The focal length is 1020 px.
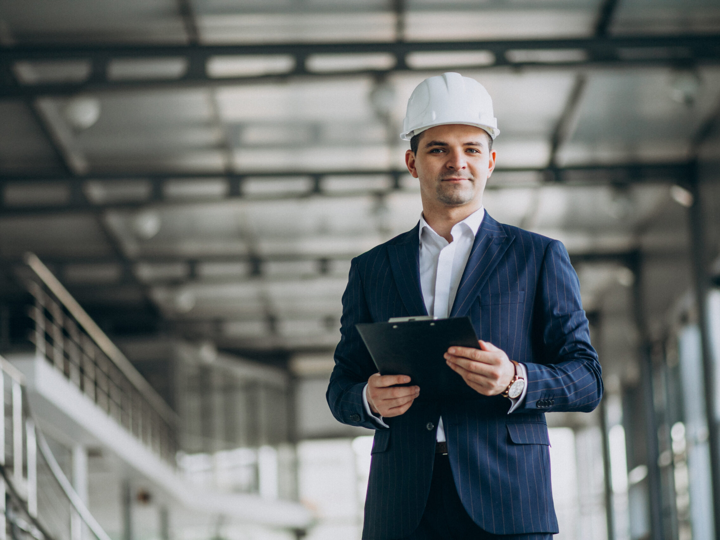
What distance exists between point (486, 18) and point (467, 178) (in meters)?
7.23

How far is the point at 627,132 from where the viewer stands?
11.2m

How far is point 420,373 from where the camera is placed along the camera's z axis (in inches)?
73.1

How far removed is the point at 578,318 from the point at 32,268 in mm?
10021

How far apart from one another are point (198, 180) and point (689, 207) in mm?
5563

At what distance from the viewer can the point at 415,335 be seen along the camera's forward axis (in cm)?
177

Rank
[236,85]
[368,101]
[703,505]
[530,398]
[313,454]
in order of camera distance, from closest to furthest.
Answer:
1. [530,398]
2. [236,85]
3. [368,101]
4. [703,505]
5. [313,454]

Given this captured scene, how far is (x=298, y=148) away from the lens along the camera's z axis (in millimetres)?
11574

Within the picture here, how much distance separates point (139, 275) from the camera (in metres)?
15.9

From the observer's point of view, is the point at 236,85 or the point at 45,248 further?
the point at 45,248

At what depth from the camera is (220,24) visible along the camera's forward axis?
8.95 metres

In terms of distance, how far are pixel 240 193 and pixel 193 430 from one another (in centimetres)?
884

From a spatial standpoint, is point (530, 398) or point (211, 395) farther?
point (211, 395)

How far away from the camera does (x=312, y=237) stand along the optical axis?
14.6 metres

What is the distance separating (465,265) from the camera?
202 centimetres

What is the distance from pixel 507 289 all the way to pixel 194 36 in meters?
7.68

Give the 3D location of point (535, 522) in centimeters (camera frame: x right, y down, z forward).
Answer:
(32, 46, 184)

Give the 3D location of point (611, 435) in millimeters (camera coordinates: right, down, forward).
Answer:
(4161, 2731, 16768)

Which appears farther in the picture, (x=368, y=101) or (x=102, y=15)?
(x=368, y=101)

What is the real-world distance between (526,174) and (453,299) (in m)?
9.65

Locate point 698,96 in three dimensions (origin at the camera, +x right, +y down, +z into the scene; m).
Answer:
(3.45, -1.77, 10.33)

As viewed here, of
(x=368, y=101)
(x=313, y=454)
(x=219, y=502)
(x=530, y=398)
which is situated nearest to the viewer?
(x=530, y=398)

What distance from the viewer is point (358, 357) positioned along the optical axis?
213cm
